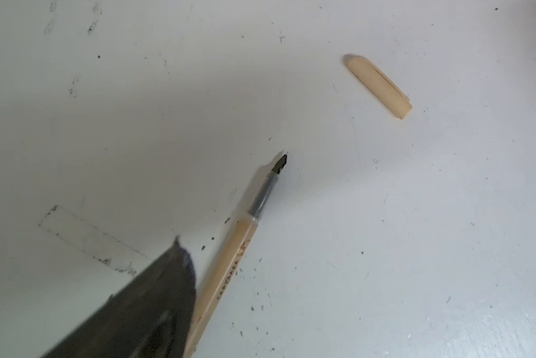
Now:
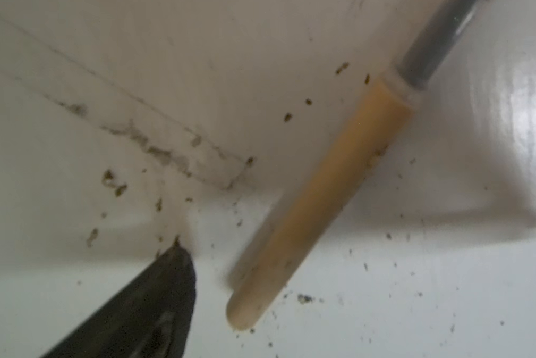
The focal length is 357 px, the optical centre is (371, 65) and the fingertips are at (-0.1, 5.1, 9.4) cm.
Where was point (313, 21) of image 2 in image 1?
[215, 202]
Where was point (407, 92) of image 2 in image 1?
[253, 219]
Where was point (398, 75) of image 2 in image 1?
[249, 214]
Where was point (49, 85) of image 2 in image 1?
[96, 251]
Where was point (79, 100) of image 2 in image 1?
[108, 256]
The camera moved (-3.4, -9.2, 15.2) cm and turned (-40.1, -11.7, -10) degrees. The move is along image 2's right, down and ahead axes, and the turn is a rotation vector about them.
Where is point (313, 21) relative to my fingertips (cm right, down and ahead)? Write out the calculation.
Same point in image 1: (215, 202)
Lens distortion: small, but non-square pixels can throw off triangulation
Depth by eye ≈ 8.2 cm
Right of the camera = (x − centre x) × depth / focal length = (313 − 371) × 8.2 / 357 = -1.3 cm
Down from the camera = (y − centre y) × depth / focal length = (21 − 65) × 8.2 / 357 = -1.0 cm
Offset = (right, down, depth) − fingertips = (-1.3, -1.0, 8.2) − (-0.1, 5.1, 9.4) = (-1.2, -6.1, -1.2) cm
Would closing now pinch that exact spot? no
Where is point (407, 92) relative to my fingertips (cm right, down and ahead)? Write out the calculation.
Same point in image 1: (253, 219)
Lens distortion: small, but non-square pixels can throw off triangulation
Depth by eye ≈ 7.8 cm
Right of the camera = (x − centre x) × depth / focal length = (407 − 371) × 7.8 / 357 = 0.8 cm
Down from the camera = (y − centre y) × depth / focal length = (92 − 65) × 7.8 / 357 = 0.6 cm
Offset = (right, down, depth) − fingertips = (0.8, 0.6, 7.8) − (-0.1, 5.1, 9.4) = (0.9, -4.5, -1.6) cm
Would closing now pinch that exact spot? no
